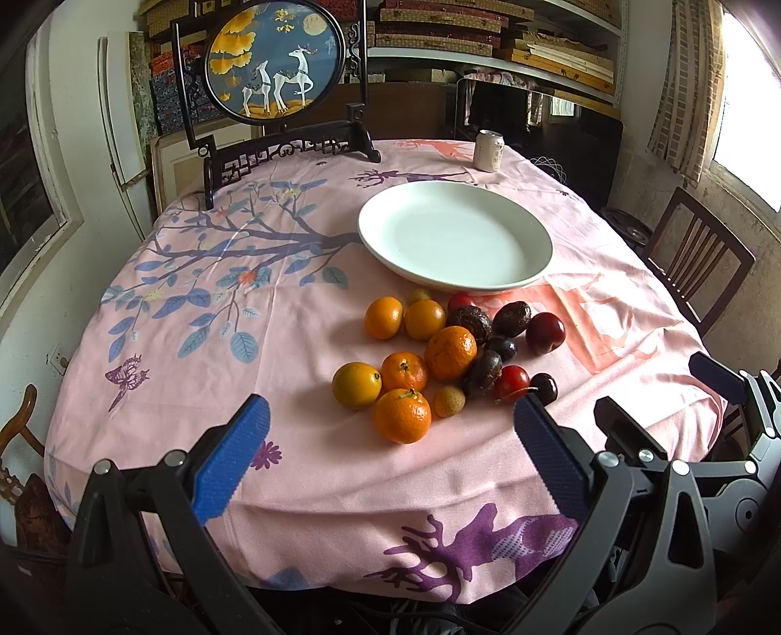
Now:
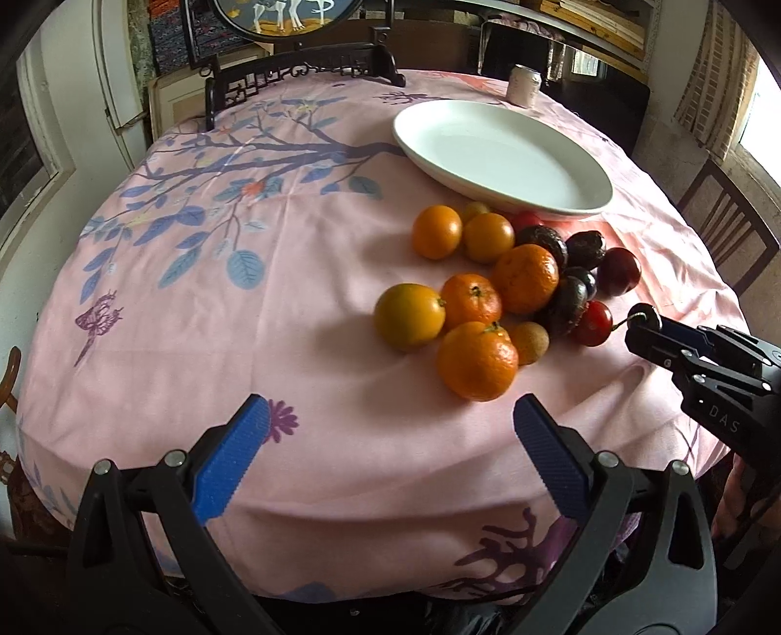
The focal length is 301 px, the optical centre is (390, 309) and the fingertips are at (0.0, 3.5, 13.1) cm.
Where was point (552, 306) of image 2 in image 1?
[468, 375]
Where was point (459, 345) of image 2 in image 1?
[384, 406]
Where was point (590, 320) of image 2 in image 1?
[505, 382]
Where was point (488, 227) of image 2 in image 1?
[423, 313]
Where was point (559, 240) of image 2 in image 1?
[482, 317]
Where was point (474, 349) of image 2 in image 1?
[392, 409]
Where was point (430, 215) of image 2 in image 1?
[378, 305]
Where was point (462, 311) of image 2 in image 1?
[394, 381]
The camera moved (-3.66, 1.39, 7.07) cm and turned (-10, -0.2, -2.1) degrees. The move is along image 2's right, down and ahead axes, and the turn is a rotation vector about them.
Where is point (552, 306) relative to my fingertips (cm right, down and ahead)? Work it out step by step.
Match in image 1: (468, 375)
Lens distortion: too large to triangulate
Depth ≈ 15.9 cm
Right of the camera ≈ 9.6 cm
Down from the camera ≈ -0.2 cm
From the fingertips = (right, down, depth) − fingertips = (9.6, -0.2, 15.9) − (0.0, 3.5, 13.1) = (9.6, -3.7, 2.8) cm
Is that point where the fingertips would close? no
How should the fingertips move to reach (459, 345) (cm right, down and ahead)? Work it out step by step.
Match in image 1: (384, 406)
Lens distortion: small
Without the rotation = (384, 406) rotated by (10, 0.2, 2.1) degrees = (383, 350)
Parallax in x = 383 − 459 = -76 px
Pixels from centre = 383 − 390 = -7 px
Depth = (focal length × move right − pixels from centre × move ahead) ÷ parallax = (301 × (-3.66) − (-7) × 7.07) ÷ (-76) = (-1101.66 − (-49.49)) ÷ (-76) = -1052.17 ÷ (-76) = 13.8 cm
Right of the camera = (x − centre x) × depth ÷ focal length = (459 − 390) × 13.8 ÷ 301 = 3.2 cm
Down from the camera = (y − centre y) × depth ÷ focal length = (345 − 309) × 13.8 ÷ 301 = 1.7 cm
From the fingertips = (right, down, depth) − fingertips = (3.2, 1.7, 13.8) − (0.0, 3.5, 13.1) = (3.2, -1.8, 0.7) cm
Is that point where the fingertips would close? maybe
